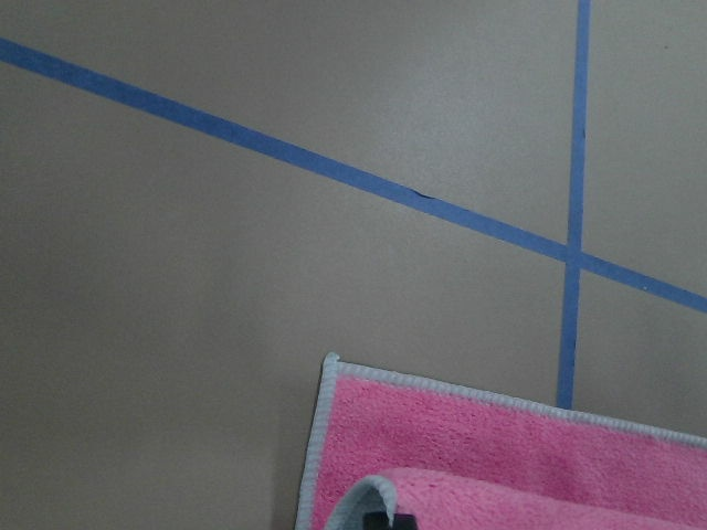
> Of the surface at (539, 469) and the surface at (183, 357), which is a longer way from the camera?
The surface at (539, 469).
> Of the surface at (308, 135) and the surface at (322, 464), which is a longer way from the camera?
The surface at (308, 135).
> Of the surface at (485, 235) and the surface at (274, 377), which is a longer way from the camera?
The surface at (485, 235).
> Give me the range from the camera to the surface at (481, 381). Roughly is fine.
25 centimeters.
